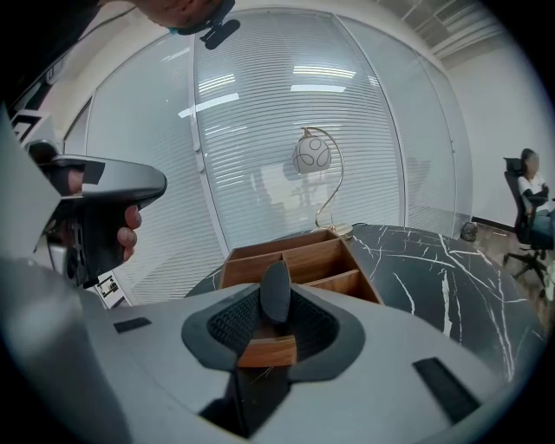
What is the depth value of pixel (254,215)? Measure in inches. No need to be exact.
23

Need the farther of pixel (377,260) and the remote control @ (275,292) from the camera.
pixel (377,260)

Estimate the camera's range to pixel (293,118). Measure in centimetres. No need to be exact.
50

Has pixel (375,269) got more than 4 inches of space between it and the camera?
yes

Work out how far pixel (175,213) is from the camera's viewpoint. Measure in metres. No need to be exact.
0.55

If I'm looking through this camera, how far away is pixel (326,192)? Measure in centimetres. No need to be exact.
59

